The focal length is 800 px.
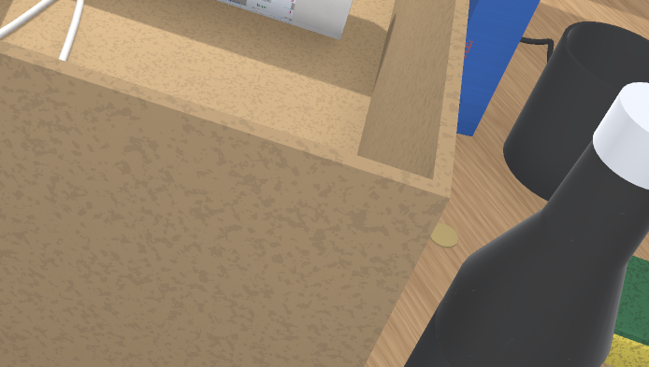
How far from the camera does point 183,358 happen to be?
0.877 ft

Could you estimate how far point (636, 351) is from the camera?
459 mm

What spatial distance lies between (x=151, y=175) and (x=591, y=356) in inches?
6.42

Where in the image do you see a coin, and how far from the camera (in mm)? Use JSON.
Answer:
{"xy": [444, 236], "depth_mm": 513}

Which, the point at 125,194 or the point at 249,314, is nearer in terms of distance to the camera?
the point at 125,194

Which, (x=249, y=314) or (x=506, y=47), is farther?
(x=506, y=47)

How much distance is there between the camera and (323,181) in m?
0.205

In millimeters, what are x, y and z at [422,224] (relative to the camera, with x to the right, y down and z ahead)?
(25, 11, 209)

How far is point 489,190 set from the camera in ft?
1.842

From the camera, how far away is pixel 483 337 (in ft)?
0.917

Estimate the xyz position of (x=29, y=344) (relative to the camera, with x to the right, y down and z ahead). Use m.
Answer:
(-0.103, 0.056, 0.279)

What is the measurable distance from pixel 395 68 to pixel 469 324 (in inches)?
8.11

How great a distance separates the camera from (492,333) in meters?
0.278

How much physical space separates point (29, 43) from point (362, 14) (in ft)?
0.905

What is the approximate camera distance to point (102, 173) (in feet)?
0.716

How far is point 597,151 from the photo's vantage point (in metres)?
0.243

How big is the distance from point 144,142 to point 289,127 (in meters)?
0.344
